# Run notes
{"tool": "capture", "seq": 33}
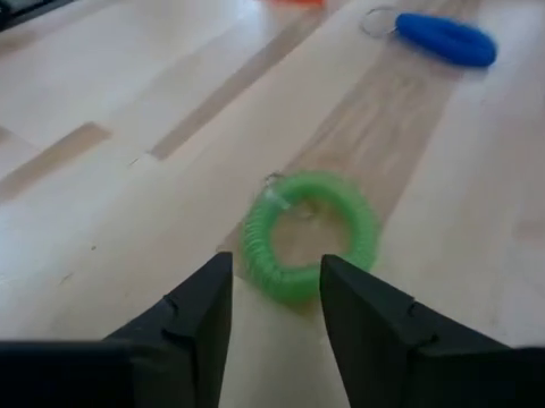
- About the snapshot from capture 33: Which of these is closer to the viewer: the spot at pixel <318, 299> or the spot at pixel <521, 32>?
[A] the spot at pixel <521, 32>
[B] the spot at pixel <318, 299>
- B
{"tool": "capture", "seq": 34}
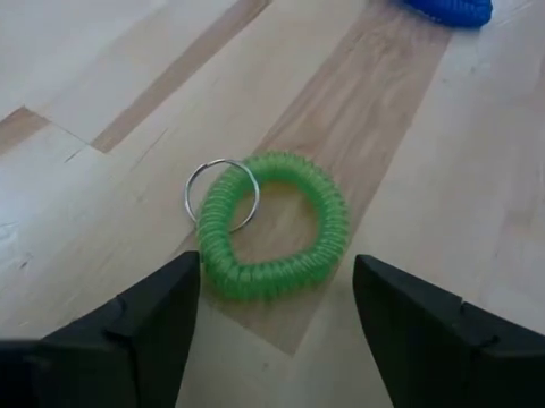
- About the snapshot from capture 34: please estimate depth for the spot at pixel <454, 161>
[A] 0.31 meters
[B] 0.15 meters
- B
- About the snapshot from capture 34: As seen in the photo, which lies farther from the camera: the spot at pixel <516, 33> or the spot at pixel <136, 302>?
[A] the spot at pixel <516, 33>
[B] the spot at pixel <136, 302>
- A
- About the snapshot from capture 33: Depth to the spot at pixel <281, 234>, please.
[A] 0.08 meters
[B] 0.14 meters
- B
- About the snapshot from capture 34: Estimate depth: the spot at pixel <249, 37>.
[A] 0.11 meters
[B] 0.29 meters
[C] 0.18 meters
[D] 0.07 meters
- C
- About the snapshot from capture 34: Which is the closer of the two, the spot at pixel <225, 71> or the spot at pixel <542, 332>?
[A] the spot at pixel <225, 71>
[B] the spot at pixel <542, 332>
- B
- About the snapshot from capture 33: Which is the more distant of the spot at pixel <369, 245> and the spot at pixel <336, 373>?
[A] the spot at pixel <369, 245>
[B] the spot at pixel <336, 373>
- A
